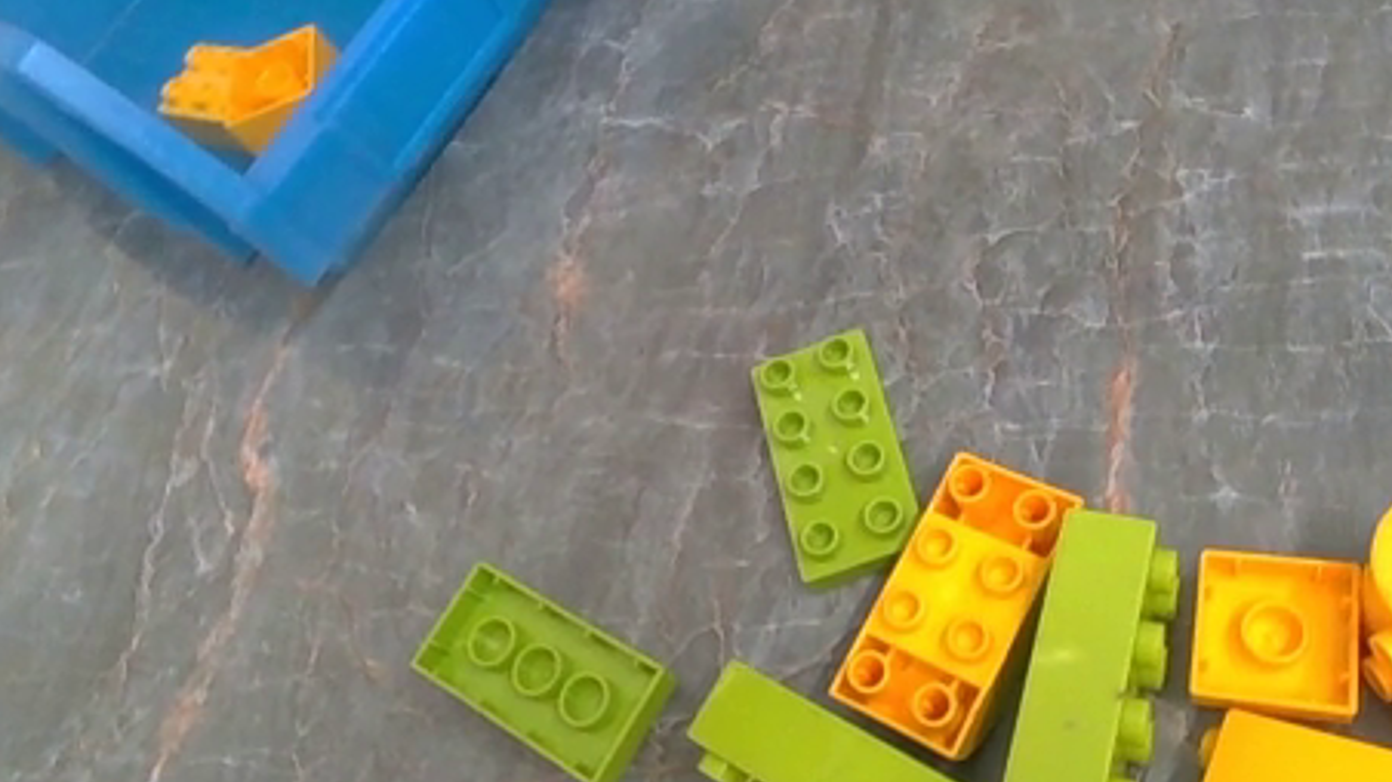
Which way in the image would the small orange lego located at [1279, 617] need to slide to cover the green brick located at [512, 654], right or left? left
Of the small orange lego located at [1279, 617] and the green brick located at [512, 654], how many sit further left in the photo than the green brick located at [512, 654]: one or none? none
